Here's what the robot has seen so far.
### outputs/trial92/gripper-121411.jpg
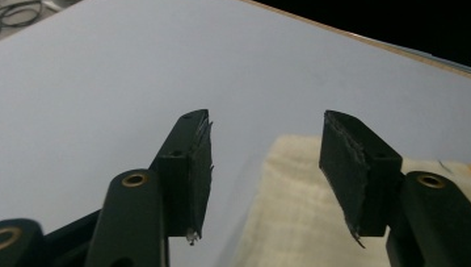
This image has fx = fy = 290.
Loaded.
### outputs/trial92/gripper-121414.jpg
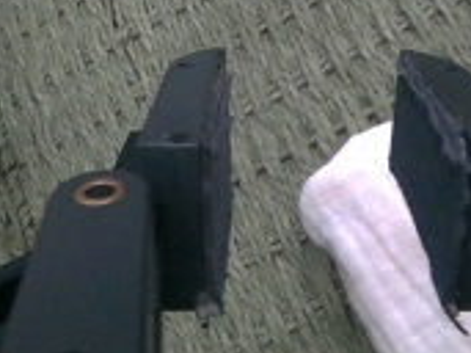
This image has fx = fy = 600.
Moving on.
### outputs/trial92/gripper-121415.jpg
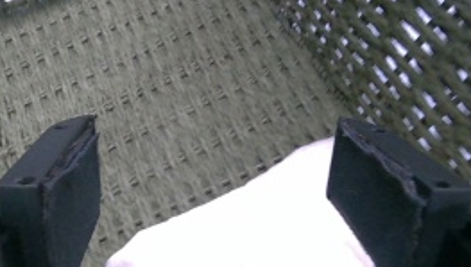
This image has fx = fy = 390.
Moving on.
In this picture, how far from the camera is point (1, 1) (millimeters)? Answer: 256 millimeters
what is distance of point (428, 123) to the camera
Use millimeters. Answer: 178 millimeters
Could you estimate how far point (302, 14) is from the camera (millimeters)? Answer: 238 millimeters
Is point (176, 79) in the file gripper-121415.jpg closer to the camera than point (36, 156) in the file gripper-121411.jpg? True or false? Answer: false
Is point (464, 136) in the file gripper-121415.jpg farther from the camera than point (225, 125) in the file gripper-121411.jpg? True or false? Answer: false
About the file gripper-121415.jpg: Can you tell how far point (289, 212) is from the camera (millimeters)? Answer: 181 millimeters
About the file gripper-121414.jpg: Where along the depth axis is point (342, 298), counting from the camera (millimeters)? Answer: 186 millimeters
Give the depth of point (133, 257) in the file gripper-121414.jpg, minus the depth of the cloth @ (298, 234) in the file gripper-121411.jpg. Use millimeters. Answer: -82 millimeters
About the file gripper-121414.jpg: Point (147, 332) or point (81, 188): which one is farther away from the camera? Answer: point (81, 188)
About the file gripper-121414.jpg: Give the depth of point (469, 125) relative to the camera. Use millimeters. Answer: 80 millimeters
